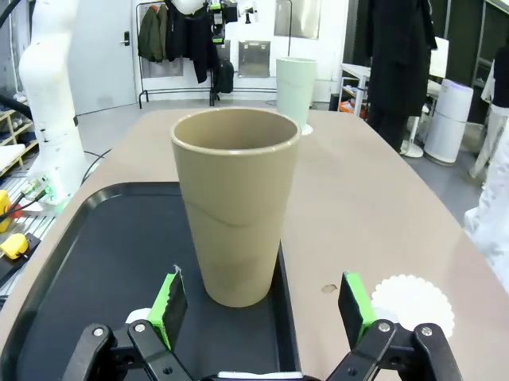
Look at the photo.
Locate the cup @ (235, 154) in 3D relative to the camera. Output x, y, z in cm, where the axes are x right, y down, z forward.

(-1.2, -2.3, 15.1)

